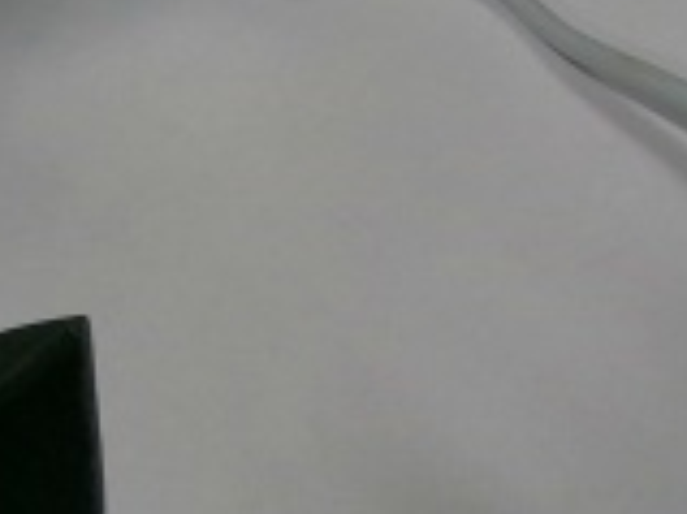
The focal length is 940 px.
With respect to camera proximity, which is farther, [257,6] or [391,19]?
[257,6]

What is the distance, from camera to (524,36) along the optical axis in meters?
0.263

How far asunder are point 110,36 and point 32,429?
11.43 inches

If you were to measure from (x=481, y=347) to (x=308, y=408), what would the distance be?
40mm

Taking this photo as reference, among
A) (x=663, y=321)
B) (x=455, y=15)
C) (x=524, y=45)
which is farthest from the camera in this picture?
(x=455, y=15)

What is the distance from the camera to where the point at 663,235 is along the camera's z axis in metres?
0.197

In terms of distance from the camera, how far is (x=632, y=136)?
22.1 centimetres

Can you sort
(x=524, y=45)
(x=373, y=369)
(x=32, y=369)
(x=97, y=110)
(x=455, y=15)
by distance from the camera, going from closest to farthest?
(x=32, y=369), (x=373, y=369), (x=524, y=45), (x=455, y=15), (x=97, y=110)

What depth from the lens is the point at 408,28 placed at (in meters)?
0.288

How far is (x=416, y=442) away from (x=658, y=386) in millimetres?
49

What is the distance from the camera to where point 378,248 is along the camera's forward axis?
0.229 metres

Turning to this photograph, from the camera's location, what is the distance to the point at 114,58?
0.342 metres

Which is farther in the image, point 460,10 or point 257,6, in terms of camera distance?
point 257,6

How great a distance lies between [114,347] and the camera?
241 millimetres

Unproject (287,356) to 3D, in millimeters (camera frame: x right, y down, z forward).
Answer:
(-12, 23, 217)

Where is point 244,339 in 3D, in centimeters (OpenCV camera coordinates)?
(-2.3, 1.9, 22.6)

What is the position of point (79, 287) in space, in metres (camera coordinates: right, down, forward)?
(-0.070, 0.008, 0.263)

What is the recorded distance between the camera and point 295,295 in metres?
0.229

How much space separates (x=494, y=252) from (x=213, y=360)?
0.231ft

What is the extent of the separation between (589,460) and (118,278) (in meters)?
0.142

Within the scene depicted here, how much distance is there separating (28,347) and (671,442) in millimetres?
119

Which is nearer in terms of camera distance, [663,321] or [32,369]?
[32,369]

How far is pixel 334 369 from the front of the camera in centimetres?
20.9
